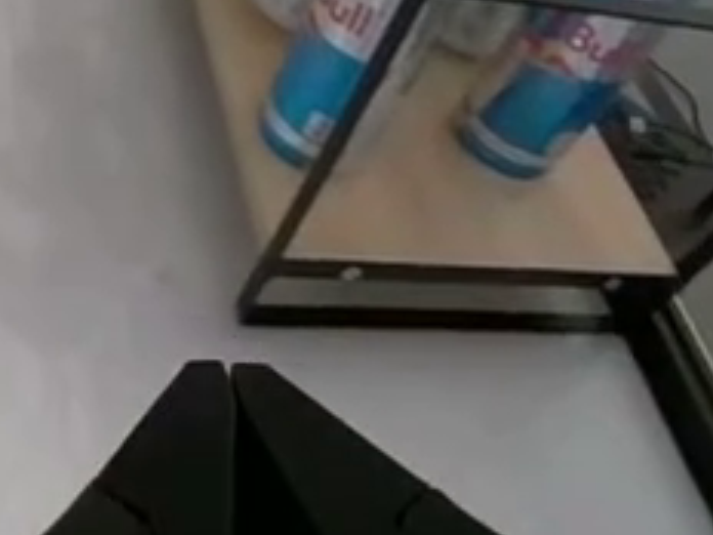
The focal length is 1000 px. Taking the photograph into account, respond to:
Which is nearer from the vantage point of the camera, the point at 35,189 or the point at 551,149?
the point at 35,189

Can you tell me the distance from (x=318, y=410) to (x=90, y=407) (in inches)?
11.55

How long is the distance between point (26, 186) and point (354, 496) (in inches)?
14.81

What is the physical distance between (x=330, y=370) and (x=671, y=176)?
0.778m

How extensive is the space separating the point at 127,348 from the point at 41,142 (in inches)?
4.47

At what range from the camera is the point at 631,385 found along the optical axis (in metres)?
0.497

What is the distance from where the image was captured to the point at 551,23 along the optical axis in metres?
0.430

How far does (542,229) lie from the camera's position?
464 millimetres

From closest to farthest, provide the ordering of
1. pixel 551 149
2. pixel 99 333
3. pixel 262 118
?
1. pixel 99 333
2. pixel 262 118
3. pixel 551 149

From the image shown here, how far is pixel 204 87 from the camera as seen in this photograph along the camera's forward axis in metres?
0.506

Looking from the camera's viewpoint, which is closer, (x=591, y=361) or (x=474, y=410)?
(x=474, y=410)

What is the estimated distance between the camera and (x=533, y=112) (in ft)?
1.476

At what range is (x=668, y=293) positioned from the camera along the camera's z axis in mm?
501

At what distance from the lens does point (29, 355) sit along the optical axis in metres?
0.369

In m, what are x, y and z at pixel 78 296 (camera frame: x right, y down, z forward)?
(-0.114, 0.012, 0.396)

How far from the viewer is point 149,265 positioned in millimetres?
420

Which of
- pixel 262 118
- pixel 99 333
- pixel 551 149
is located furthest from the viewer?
pixel 551 149

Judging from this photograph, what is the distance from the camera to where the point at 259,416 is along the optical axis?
3.54 inches

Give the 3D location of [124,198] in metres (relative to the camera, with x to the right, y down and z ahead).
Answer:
(-0.105, -0.031, 0.438)

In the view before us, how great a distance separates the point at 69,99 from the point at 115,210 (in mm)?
70

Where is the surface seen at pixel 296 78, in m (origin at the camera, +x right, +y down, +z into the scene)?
(-0.025, -0.075, 0.400)
